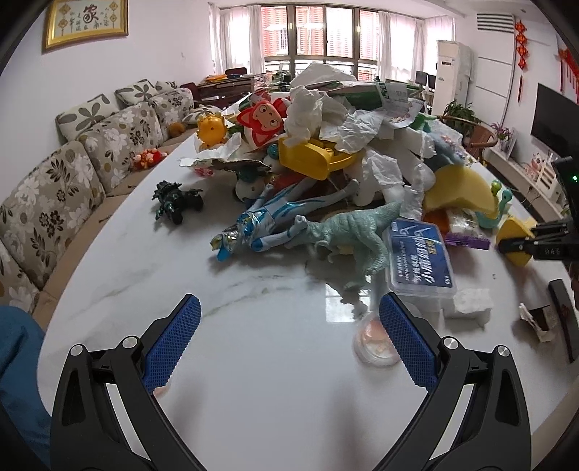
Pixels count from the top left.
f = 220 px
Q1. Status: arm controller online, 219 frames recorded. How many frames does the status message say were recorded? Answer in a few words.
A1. 219 frames

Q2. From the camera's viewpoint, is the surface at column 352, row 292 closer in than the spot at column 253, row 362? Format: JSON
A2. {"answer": false}

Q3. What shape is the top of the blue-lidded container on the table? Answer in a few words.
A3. Roughly square

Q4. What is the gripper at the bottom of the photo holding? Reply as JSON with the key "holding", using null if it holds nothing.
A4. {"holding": null}

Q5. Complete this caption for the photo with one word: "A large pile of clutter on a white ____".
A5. Table

